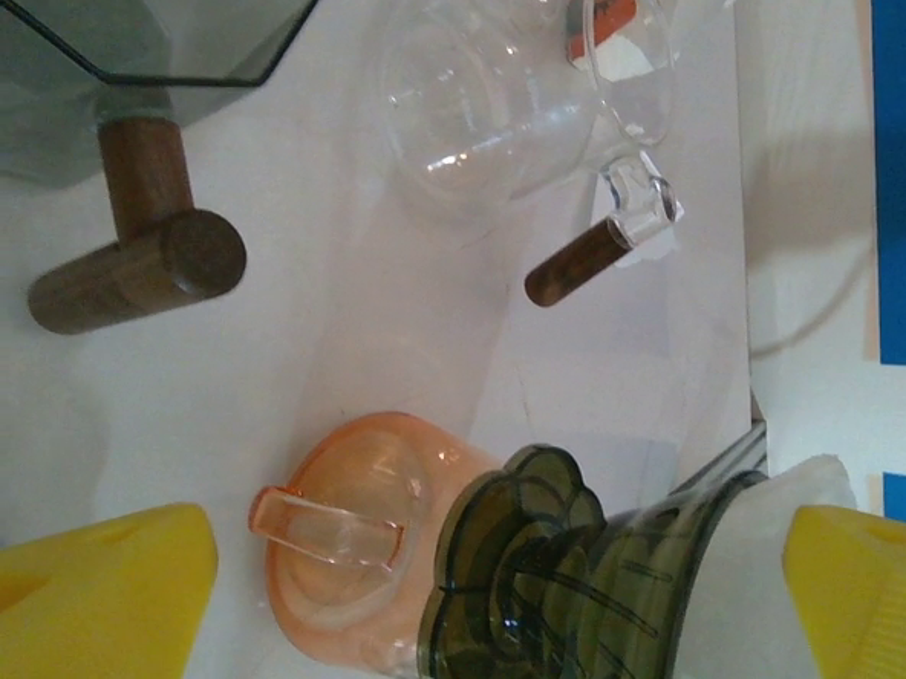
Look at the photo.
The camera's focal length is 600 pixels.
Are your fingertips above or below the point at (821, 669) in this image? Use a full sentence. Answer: In the image, the fingertips are above the point at (821, 669).
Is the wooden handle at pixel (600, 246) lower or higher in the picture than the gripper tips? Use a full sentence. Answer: The wooden handle at pixel (600, 246) is higher in the picture.
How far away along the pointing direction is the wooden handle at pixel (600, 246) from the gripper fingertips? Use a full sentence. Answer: Projected onto the approach axis, the distance from the fingertips to the wooden handle at pixel (600, 246) comes to 7.9 in.
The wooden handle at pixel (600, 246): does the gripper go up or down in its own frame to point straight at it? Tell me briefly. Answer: It's down.
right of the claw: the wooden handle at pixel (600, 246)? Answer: yes
